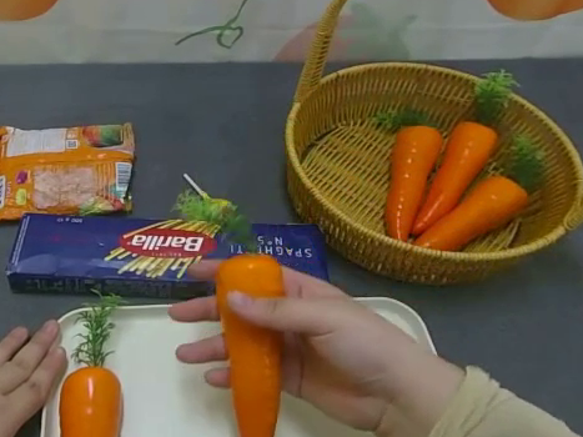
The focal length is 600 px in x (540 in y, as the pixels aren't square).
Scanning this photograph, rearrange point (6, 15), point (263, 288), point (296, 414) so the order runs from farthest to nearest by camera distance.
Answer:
1. point (6, 15)
2. point (296, 414)
3. point (263, 288)

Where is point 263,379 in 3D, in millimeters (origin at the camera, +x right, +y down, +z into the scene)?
(-20, 113, 415)

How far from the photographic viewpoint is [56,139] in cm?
58.4

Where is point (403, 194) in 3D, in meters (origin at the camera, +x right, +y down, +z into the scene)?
(0.102, -0.026, 0.607)

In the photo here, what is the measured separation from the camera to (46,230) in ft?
1.67

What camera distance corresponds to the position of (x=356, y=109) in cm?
68.1

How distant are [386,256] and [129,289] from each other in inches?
8.38

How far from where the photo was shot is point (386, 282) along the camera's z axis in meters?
0.57

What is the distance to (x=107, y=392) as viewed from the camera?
44.1cm

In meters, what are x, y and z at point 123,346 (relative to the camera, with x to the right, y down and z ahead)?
(-0.135, 0.116, 0.494)

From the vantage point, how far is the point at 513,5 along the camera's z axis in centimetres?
73.1

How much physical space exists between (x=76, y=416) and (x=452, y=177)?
0.41m

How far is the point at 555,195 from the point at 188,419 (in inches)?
15.14

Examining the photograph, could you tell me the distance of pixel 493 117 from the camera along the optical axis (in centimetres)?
65.0

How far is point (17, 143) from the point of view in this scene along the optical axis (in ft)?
1.89

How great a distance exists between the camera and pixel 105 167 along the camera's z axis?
22.36 inches

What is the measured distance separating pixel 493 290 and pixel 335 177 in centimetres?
17.4

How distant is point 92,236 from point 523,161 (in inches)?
16.21

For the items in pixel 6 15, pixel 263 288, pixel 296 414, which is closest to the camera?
pixel 263 288

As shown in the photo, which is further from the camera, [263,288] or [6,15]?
[6,15]

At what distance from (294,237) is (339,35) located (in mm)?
325
